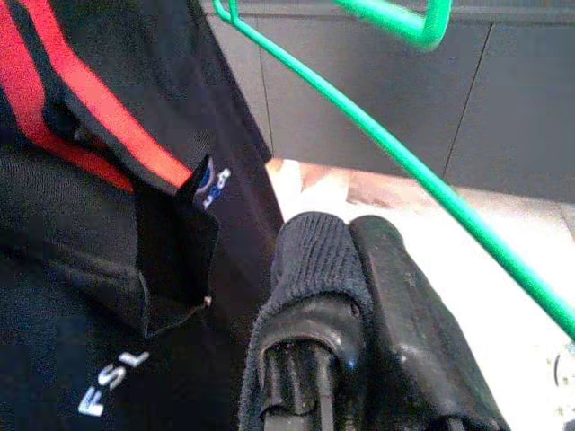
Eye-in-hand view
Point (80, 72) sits 0.157m from the camera.
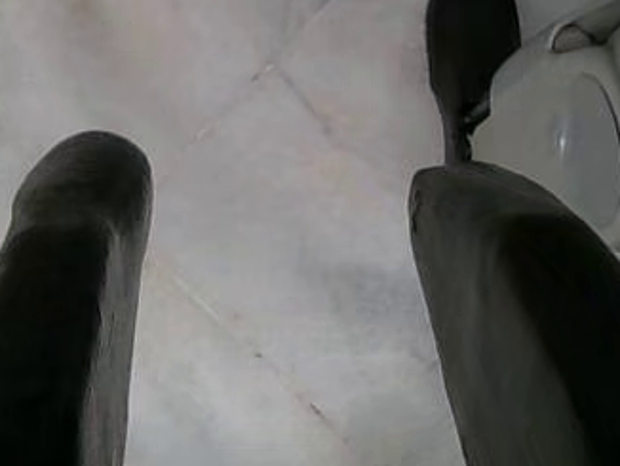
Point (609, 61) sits 0.275m from the camera.
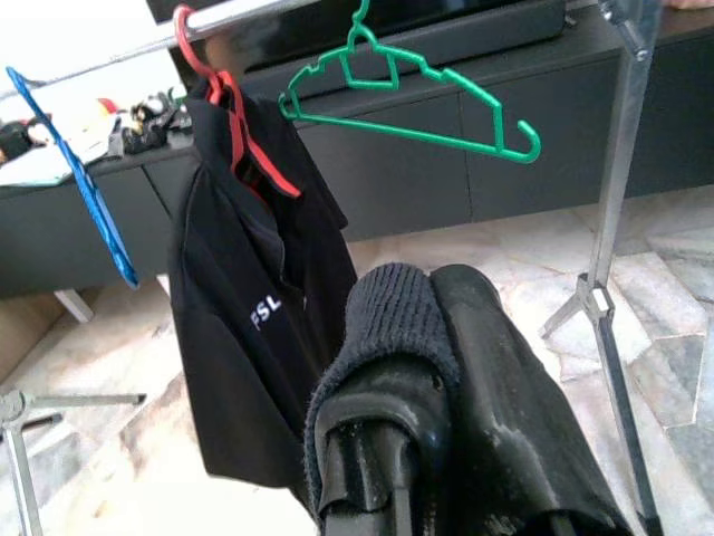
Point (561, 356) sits 0.988m from the camera.
